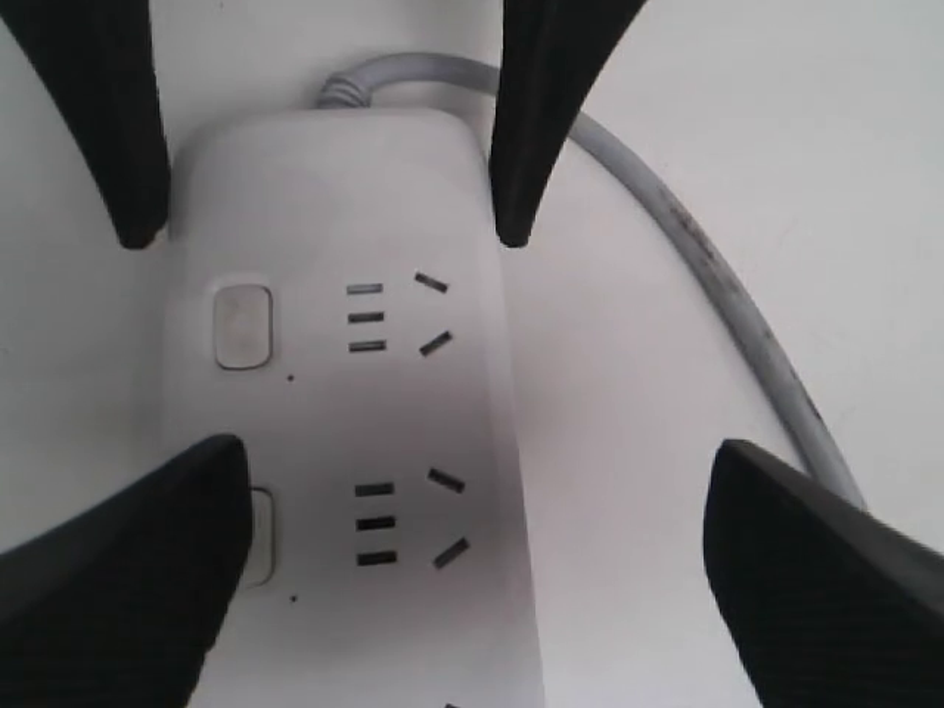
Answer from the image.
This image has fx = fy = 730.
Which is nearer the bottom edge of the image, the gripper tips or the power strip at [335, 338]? The gripper tips.
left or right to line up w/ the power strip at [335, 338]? Left.
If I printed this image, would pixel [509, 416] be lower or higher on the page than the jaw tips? Higher.
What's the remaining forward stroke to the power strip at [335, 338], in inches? 1.9 in.
